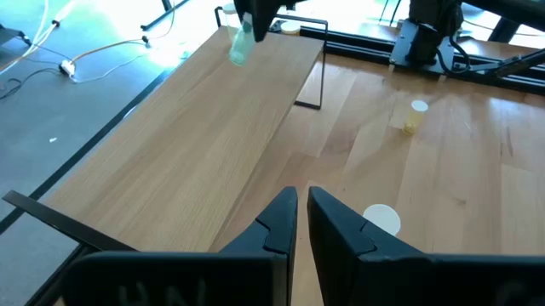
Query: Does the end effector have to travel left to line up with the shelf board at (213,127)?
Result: Yes.
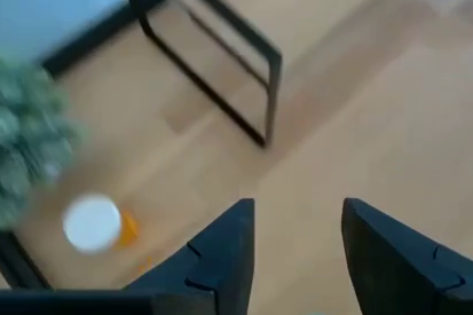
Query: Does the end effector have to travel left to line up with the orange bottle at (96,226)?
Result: Yes.
